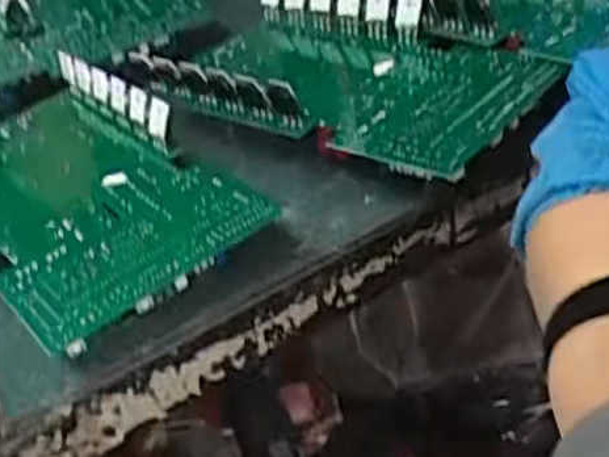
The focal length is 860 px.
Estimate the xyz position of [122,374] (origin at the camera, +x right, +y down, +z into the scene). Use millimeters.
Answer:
(-83, 67, 389)

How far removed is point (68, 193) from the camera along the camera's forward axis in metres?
0.444

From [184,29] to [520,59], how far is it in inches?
9.17

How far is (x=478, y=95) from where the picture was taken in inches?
18.10

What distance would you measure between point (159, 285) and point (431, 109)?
17.3cm

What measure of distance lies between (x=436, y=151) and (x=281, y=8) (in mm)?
188

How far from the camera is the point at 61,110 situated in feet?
1.710

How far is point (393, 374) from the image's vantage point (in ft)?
2.480

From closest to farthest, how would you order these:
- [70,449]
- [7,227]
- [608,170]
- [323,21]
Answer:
1. [608,170]
2. [70,449]
3. [7,227]
4. [323,21]

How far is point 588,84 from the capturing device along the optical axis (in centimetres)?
36.4

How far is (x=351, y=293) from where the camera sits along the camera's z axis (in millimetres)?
439

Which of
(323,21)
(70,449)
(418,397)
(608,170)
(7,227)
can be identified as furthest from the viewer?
(418,397)

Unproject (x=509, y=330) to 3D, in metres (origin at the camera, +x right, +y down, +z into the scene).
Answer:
(0.179, 0.088, 0.750)

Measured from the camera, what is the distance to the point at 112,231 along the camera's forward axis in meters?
0.409

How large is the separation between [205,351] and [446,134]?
0.159m

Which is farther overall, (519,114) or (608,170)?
(519,114)

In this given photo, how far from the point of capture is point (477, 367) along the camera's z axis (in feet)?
2.480

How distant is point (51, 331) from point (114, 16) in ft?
1.001

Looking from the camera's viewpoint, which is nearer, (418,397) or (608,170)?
(608,170)

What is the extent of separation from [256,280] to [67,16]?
302mm

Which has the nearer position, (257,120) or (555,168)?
(555,168)

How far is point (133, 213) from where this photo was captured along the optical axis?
42.0 centimetres

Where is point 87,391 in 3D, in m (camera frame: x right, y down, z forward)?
(-0.098, 0.073, 0.384)
